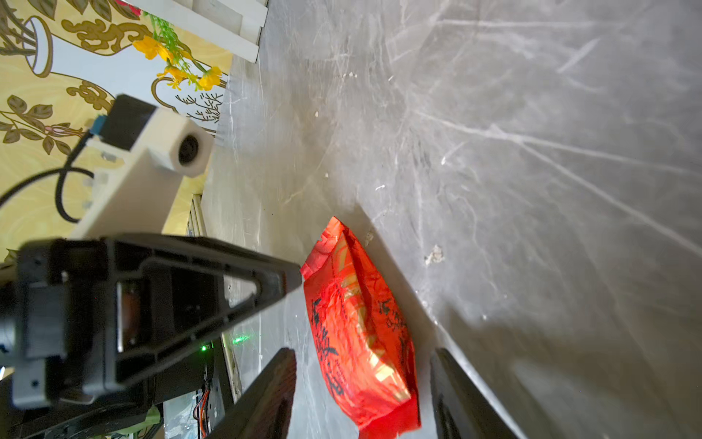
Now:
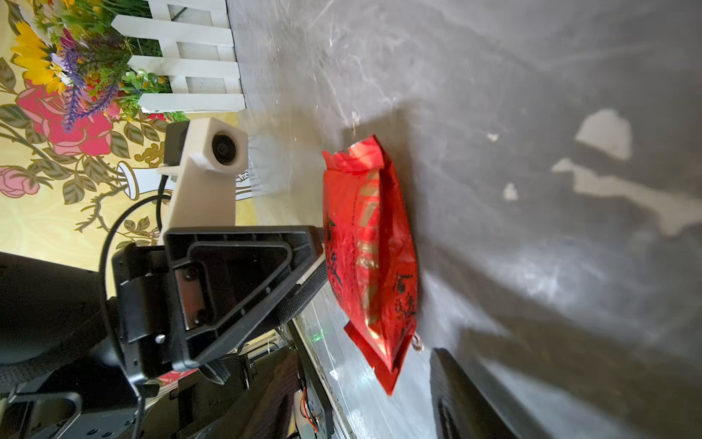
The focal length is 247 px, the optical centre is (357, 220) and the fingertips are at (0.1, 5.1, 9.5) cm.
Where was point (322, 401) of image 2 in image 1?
[225, 403]
